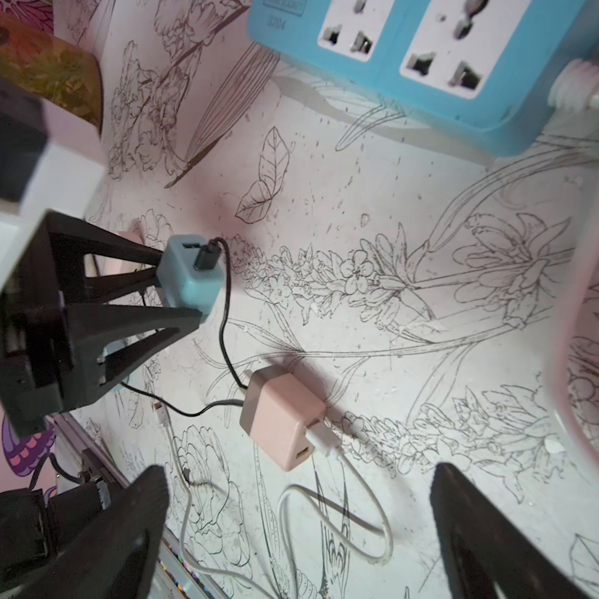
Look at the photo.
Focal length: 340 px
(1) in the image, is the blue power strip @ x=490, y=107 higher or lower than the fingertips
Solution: higher
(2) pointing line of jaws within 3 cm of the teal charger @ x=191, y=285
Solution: no
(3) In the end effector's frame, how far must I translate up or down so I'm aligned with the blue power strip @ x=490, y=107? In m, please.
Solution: up: 0.090 m
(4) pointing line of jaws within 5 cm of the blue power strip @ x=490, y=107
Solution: no
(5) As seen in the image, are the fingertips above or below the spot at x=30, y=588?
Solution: above
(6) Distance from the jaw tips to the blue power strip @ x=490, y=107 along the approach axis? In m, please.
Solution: around 0.062 m
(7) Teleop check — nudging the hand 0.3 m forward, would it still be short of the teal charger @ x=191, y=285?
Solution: no
